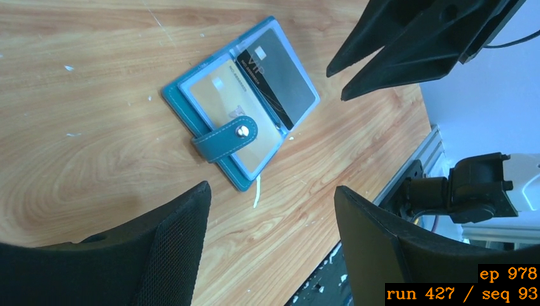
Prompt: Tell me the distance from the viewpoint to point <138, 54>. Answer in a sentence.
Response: Its depth is about 19.0 cm.

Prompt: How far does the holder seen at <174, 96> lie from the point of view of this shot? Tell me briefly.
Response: Maybe 20.0 cm.

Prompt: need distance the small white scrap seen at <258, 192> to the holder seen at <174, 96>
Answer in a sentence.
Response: The distance is about 10.9 cm.

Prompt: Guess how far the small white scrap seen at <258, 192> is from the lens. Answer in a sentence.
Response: It's roughly 25.1 cm from the lens.

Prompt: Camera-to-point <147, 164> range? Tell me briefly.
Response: Close to 18.6 cm.

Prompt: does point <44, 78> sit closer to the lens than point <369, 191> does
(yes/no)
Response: Yes.

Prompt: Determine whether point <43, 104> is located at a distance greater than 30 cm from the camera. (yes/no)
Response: No.

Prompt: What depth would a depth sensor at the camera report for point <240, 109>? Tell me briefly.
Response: Roughly 23.5 cm from the viewpoint.

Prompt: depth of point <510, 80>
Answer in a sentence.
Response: The depth is 57.5 cm.

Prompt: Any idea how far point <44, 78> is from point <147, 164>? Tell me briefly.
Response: Roughly 7.3 cm.

